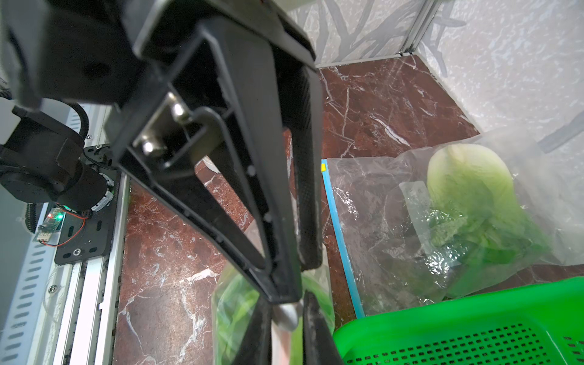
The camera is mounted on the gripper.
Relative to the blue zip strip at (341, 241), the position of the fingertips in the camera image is lower.
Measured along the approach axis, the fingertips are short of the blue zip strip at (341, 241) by 196 millimeters.
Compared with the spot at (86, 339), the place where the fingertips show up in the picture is higher.
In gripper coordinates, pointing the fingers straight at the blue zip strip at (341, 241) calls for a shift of 88 millimeters right and 137 millimeters down.
